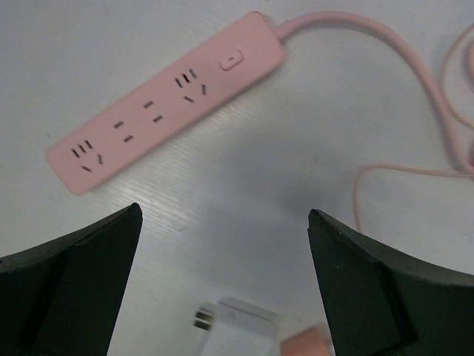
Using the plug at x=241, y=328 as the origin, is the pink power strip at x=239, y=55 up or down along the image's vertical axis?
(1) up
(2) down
(1)
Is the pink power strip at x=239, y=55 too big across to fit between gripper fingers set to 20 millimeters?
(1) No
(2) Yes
(2)
